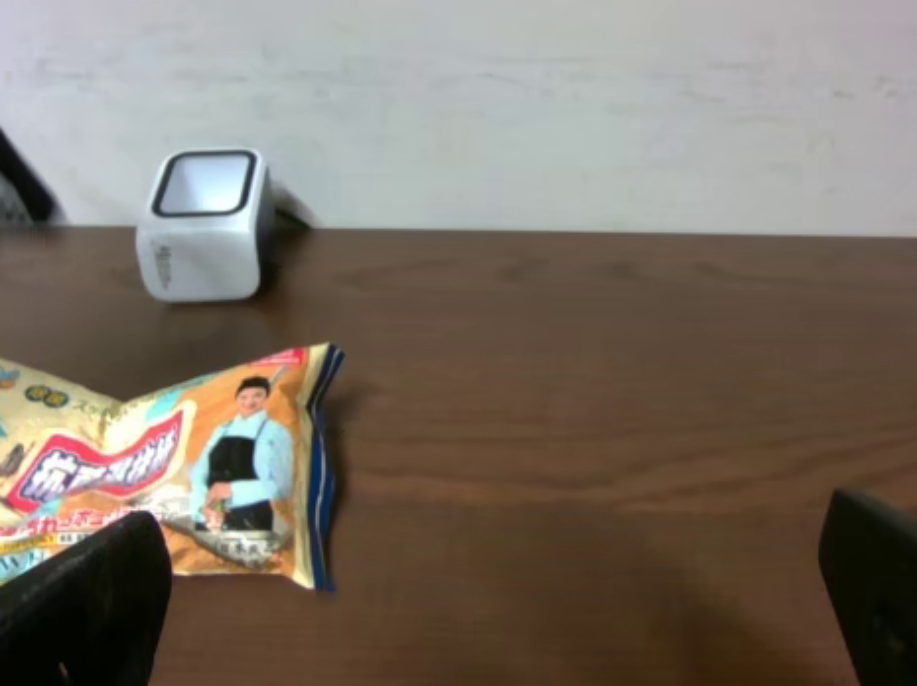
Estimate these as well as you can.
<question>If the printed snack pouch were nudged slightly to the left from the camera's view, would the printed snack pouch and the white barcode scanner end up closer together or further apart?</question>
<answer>Further apart</answer>
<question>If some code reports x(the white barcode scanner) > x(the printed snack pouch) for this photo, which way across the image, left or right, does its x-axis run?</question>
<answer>Right</answer>
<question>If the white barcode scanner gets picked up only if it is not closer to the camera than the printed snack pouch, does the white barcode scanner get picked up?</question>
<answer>Yes</answer>
